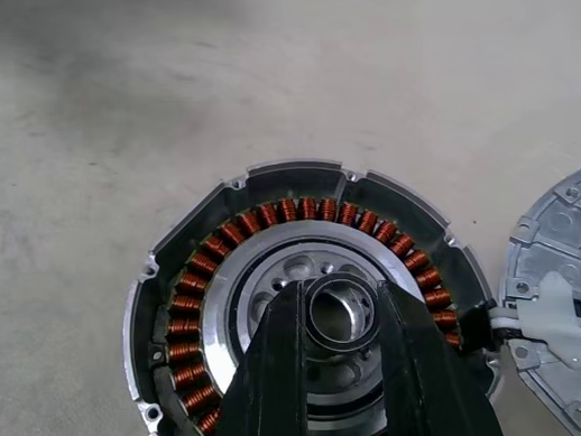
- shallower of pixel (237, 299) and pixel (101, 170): pixel (237, 299)
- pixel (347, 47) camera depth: 0.19 m
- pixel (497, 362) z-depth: 0.10 m
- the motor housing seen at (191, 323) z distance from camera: 0.11 m
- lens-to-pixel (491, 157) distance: 0.17 m
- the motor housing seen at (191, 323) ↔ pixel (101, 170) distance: 0.07 m
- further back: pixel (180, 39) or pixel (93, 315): pixel (180, 39)
